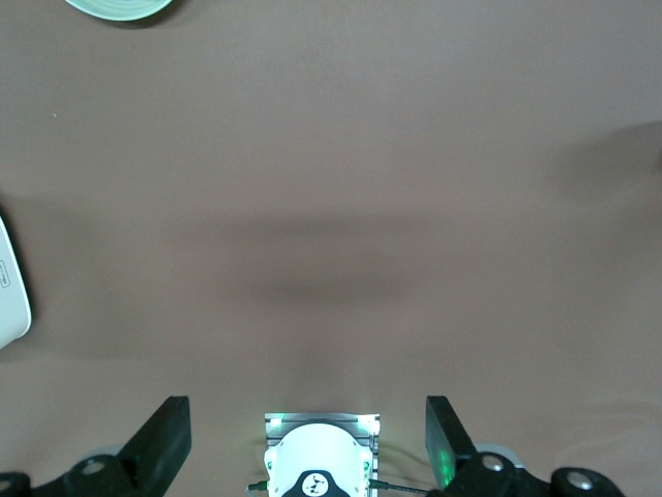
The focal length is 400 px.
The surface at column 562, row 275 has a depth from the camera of 593 mm.
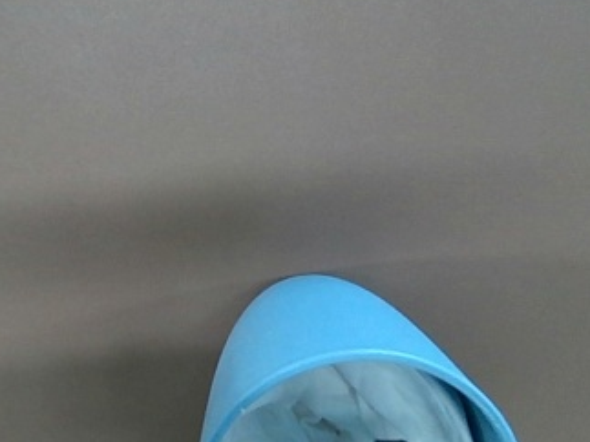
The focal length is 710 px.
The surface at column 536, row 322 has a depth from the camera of 278 mm.
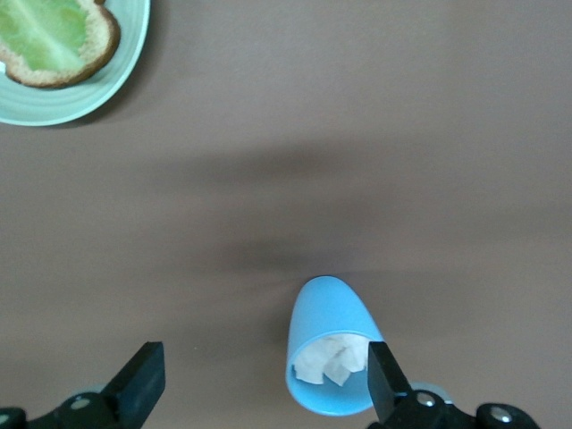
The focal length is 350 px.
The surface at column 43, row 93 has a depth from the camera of 273 mm.
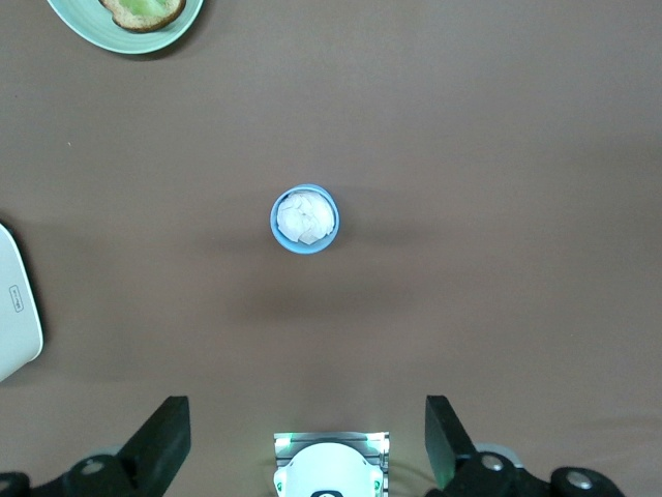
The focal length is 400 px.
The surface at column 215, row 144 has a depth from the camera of 534 mm.
